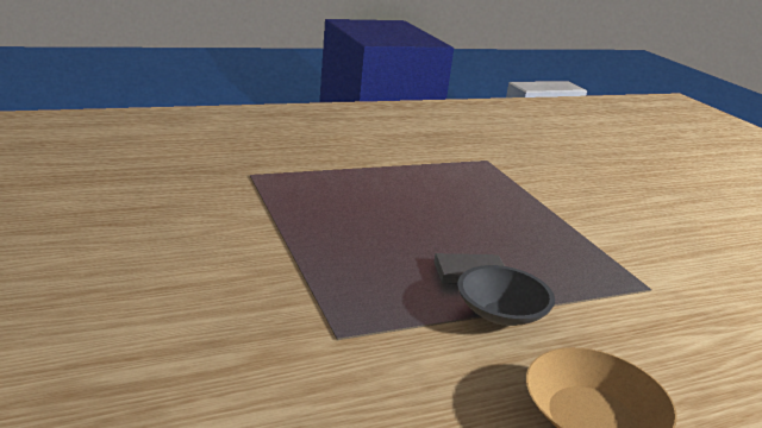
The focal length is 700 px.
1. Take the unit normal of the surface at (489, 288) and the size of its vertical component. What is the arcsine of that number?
About 50 degrees
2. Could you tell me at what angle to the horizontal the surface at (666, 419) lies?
About 50 degrees
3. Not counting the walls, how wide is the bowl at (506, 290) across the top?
About 8 cm
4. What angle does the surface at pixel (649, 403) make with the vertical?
About 44 degrees
